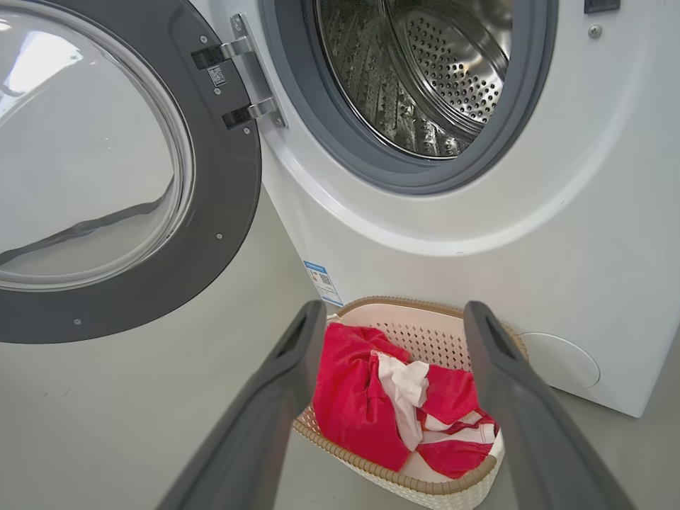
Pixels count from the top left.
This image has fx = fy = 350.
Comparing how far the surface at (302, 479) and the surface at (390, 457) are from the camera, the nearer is the surface at (390, 457).
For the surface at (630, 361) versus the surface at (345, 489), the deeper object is the surface at (345, 489).
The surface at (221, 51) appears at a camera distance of 44.7 centimetres.
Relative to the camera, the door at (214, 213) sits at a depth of 49.4 centimetres.
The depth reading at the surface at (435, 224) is 42.4 centimetres.
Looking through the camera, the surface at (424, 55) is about 66.3 centimetres away.
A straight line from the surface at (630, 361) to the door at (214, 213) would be 52.8 centimetres long.
